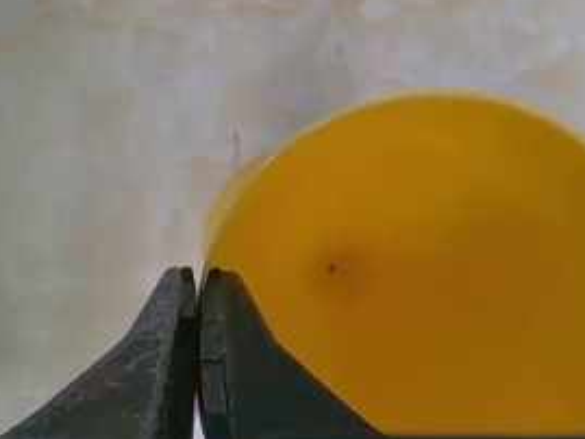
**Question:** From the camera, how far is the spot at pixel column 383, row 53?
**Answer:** about 30.7 cm

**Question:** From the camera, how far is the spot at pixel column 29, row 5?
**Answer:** about 29.1 cm

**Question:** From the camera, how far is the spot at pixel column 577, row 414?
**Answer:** about 17.5 cm

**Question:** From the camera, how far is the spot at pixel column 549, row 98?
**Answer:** about 31.6 cm

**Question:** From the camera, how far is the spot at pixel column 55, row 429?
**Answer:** about 7.9 cm

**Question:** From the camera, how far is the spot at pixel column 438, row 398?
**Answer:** about 19.8 cm

